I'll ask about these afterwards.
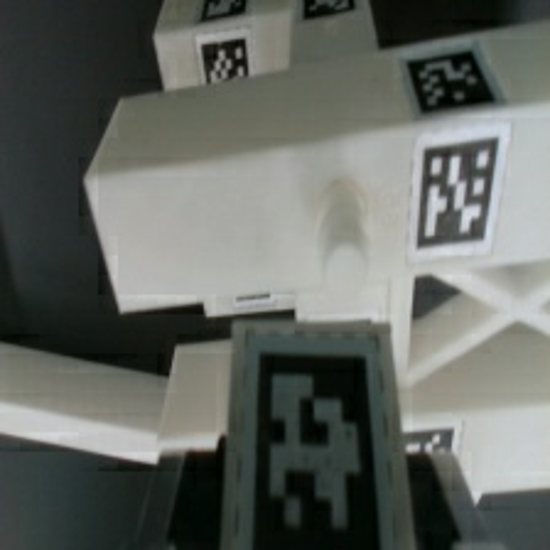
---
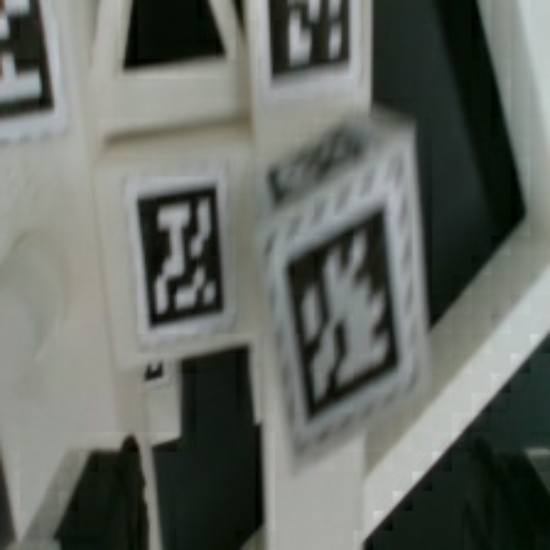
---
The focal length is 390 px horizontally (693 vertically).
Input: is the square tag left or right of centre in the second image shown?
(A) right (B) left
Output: B
